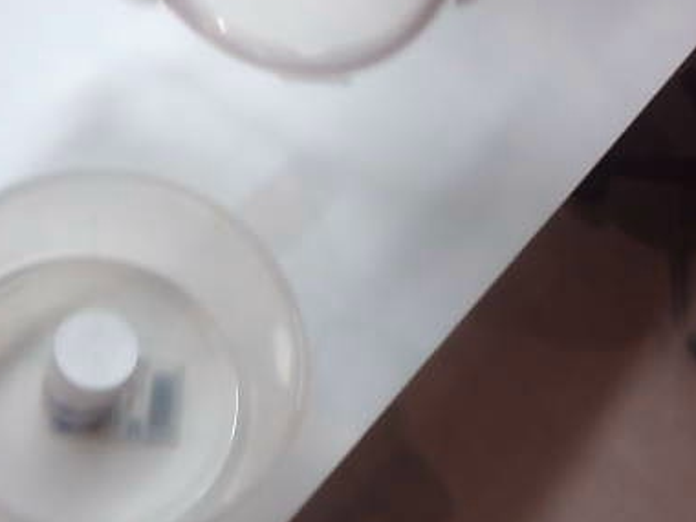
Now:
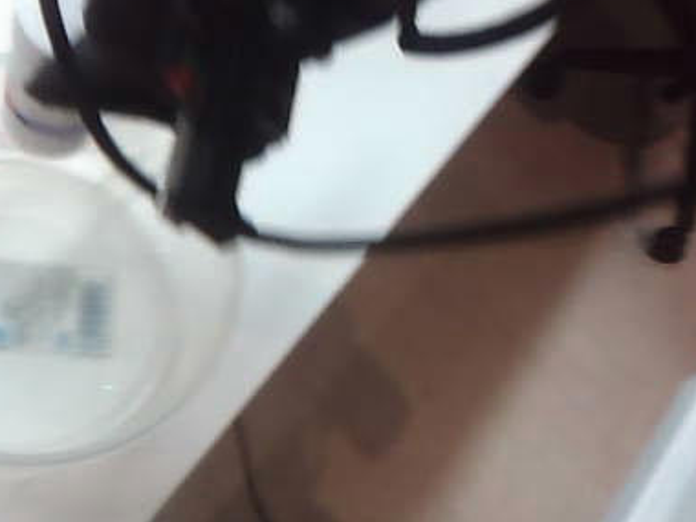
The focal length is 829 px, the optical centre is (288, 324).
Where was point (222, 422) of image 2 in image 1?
[281, 517]
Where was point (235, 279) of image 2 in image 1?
[299, 376]
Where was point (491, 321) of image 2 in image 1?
[537, 420]
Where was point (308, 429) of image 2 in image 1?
[348, 521]
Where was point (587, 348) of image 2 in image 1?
[635, 453]
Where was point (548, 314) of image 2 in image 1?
[595, 415]
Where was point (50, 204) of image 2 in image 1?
[130, 298]
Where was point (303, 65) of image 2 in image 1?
moved
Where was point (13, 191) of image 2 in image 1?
[97, 285]
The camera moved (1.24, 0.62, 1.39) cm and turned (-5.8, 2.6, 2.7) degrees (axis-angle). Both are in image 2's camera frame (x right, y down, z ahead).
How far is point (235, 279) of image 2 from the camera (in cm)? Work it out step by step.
Match in image 1: (299, 376)
Lens distortion: small
Corrected for the turn = (299, 376) rotated by (5.8, -2.6, -2.7) degrees = (262, 292)
Disparity in x = 262 - 235 = 27 px
Pixels from centre = 262 - 288 = -26 px
Depth = (focal length * move right - pixels from centre * move ahead) / disparity = (829 * 1.24 - (-26) * 1.39) / 27 = (1027.96 - (-36.14)) / 27 = 1064.1 / 27 = 39.4 cm
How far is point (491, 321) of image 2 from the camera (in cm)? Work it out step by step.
Match in image 1: (537, 420)
Lens distortion: small
Corrected for the turn = (537, 420) rotated by (5.8, -2.6, -2.7) degrees = (497, 324)
Disparity in x = 497 - 491 = 6 px, too small to triangulate
Estimated depth ≈ 142.7 cm
